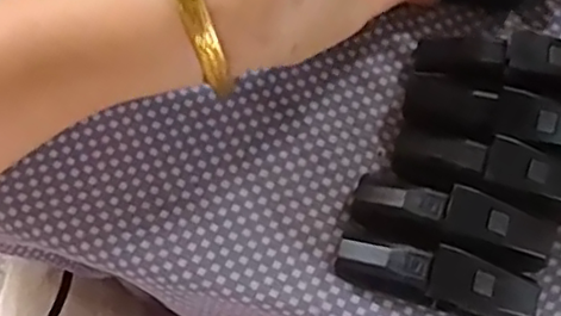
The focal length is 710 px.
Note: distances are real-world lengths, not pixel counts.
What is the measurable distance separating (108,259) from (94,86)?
69 millimetres

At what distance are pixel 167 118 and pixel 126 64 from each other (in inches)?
1.94

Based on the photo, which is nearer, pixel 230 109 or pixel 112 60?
pixel 112 60

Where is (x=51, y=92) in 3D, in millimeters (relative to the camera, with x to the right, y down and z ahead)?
(-76, -22, 243)

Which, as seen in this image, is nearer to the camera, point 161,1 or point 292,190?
point 161,1

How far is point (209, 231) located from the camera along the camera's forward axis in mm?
271

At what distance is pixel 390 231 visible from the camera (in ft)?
0.853

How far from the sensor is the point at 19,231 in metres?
0.280

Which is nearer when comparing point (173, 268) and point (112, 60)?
point (112, 60)

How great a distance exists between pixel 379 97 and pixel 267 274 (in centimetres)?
8.4

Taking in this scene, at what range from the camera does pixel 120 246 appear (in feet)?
0.891

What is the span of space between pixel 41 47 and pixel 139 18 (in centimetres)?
3.2

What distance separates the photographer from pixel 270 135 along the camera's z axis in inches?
11.08

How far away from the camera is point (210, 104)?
0.287 metres

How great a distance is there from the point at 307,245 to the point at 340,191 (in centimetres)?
2.4

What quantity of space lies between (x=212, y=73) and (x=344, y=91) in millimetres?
66

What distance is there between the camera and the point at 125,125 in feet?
0.937

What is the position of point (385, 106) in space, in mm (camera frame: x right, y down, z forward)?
(42, -20, 285)

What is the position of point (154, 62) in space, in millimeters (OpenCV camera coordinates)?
(-42, -31, 239)

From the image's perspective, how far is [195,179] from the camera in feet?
0.909

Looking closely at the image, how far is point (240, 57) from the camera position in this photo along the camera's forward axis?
23.9cm
